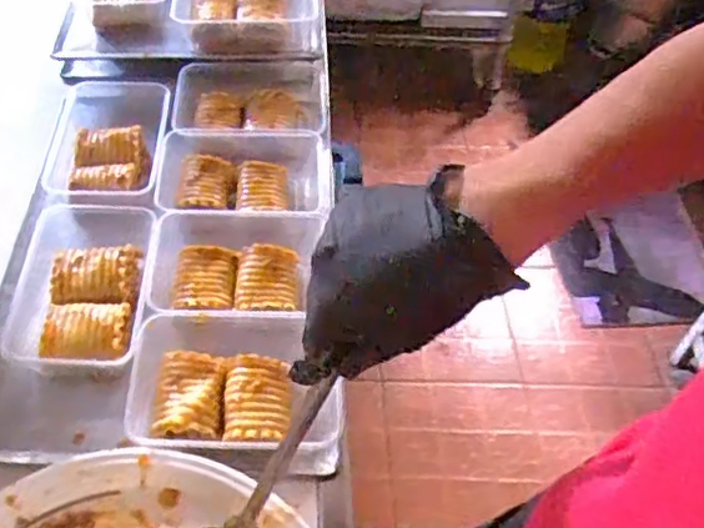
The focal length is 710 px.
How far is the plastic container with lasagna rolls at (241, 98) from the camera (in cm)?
84.4
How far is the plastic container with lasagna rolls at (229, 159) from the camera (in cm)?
77.5
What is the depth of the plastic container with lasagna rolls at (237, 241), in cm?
69.7
